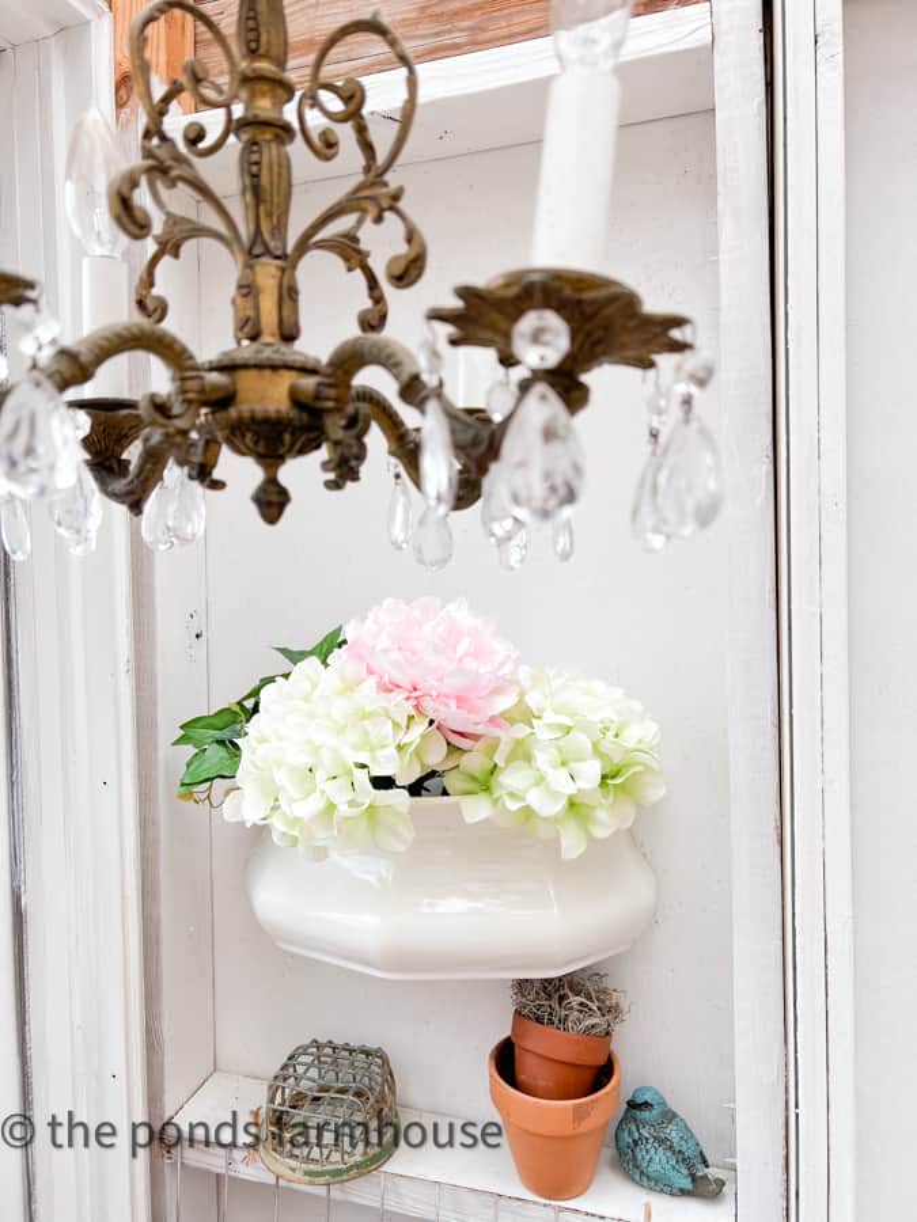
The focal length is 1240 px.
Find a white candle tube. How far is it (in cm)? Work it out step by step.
Location: (578, 170)
Edges: (567, 265), (588, 69)
Apparent size = sqrt((588 - 567)^2 + (265 - 69)^2) = 197 px
Physical size ≈ 7.4 cm
Depth = focal length * physical size / apparent size = 1240 * 7.4 / 197 = 46.6 cm
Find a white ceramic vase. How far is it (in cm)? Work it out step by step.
Location: (455, 900)
Edges: (252, 900), (655, 900)
Apparent size = 655 - 252 = 403 px
Physical size ≈ 28.0 cm
Depth = focal length * physical size / apparent size = 1240 * 28.0 / 403 = 86.2 cm
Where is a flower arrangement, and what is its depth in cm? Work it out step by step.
Location: (424, 736)
Edges: (180, 736), (656, 744)
Apparent size = sqrt((656 - 180)^2 + (744 - 736)^2) = 476 px
Physical size ≈ 31.2 cm
Depth = focal length * physical size / apparent size = 1240 * 31.2 / 476 = 81.3 cm
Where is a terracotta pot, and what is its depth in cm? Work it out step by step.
Location: (553, 1128)
Edges: (497, 1044), (588, 1186)
Apparent size = sqrt((588 - 497)^2 + (1186 - 1044)^2) = 169 px
Physical size ≈ 12.1 cm
Depth = focal length * physical size / apparent size = 1240 * 12.1 / 169 = 88.8 cm
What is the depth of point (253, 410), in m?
0.497
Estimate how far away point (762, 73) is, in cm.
71.6
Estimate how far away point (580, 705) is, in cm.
83.4
